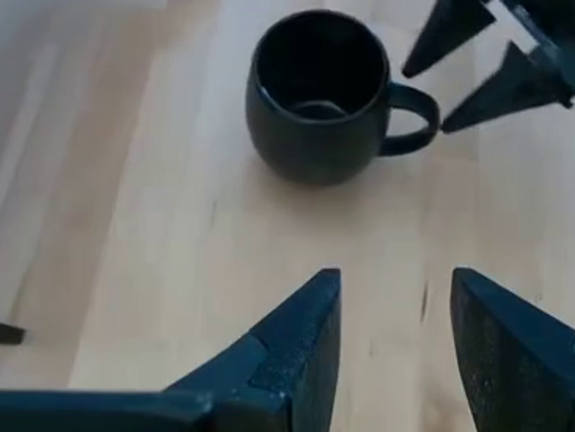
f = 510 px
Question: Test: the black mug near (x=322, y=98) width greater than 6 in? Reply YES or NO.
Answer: NO

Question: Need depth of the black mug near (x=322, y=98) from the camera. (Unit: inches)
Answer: approximately 15.1 in

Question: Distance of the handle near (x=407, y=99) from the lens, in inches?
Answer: approximately 13.6 in

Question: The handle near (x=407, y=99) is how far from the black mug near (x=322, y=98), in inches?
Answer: approximately 2.8 in

